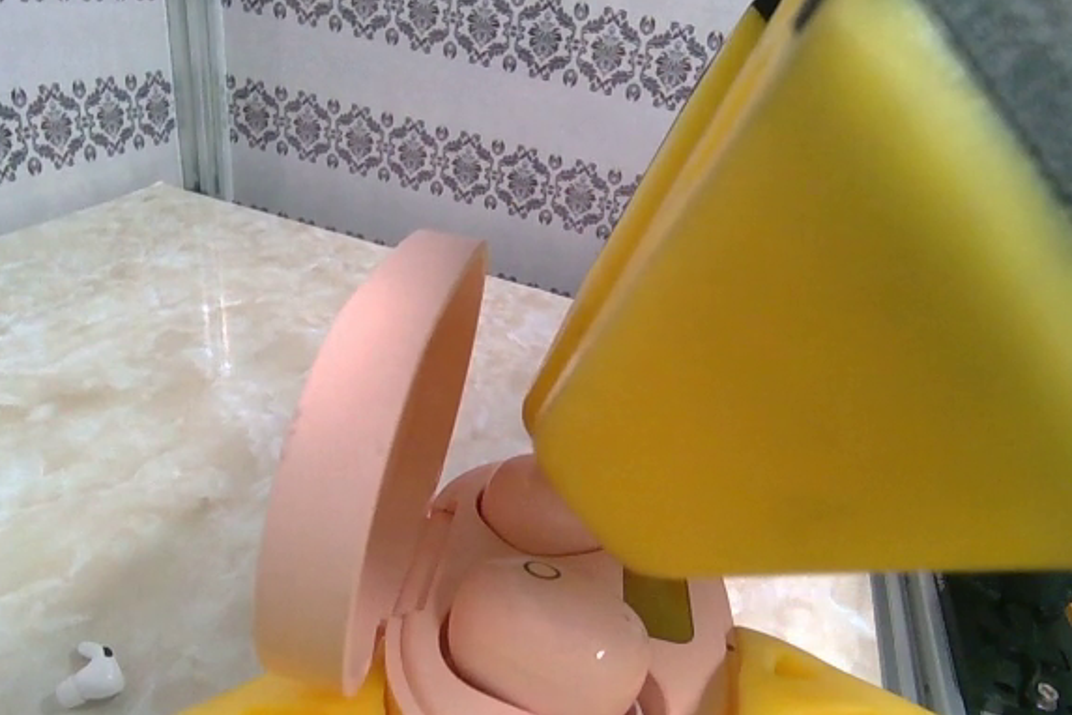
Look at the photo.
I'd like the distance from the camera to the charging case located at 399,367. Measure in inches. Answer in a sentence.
The charging case located at 399,367 has a depth from the camera of 2.4in.
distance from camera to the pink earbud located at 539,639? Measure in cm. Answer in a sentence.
Looking through the camera, the pink earbud located at 539,639 is about 7.3cm away.
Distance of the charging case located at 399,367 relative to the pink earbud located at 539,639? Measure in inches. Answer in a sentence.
The real-world distance between the pink earbud located at 539,639 and the charging case located at 399,367 is approximately 1.2in.
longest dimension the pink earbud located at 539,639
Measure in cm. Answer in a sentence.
In real life, the pink earbud located at 539,639 is about 2.1cm long.
